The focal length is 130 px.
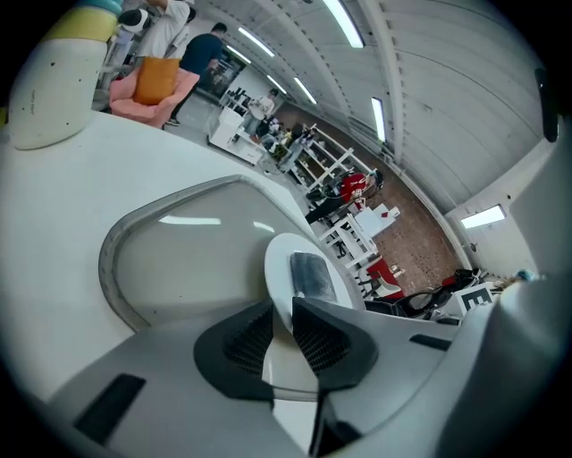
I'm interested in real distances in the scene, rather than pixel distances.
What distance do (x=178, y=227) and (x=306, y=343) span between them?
0.452ft

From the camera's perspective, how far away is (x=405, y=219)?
2677 millimetres

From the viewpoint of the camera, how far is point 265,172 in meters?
2.743

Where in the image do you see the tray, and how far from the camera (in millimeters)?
(180,260), 86 millimeters

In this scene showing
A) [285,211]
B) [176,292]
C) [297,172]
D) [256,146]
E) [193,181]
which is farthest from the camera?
[297,172]

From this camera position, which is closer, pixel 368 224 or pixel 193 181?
pixel 193 181

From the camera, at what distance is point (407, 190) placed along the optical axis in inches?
106.64

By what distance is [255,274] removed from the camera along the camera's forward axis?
0.422 feet

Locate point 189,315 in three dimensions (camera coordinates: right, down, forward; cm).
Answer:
(-6.5, 5.8, 7.0)

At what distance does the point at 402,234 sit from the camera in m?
2.671

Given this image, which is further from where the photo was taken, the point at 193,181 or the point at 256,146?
the point at 256,146

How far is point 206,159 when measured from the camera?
6.60 inches

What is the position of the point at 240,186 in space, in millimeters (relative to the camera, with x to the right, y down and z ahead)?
(-66, -64, 189)

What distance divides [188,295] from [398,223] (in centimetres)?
390.2

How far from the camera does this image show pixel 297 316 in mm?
93

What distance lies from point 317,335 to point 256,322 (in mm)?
39

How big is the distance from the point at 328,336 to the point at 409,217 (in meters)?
4.000

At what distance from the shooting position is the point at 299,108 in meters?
3.979

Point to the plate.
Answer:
(281, 269)
